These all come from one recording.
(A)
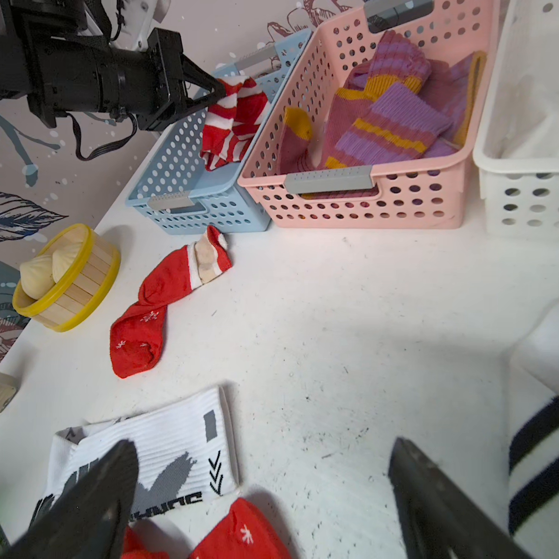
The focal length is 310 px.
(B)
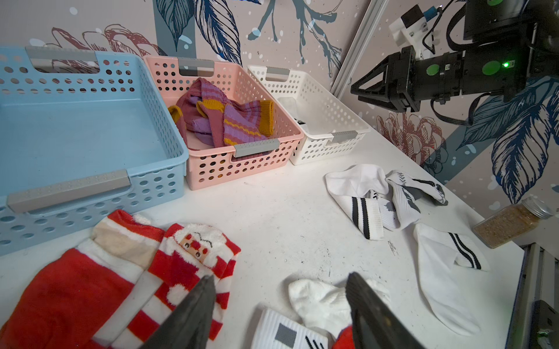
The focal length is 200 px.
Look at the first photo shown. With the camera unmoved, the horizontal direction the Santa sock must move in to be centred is right.
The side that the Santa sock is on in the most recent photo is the left.
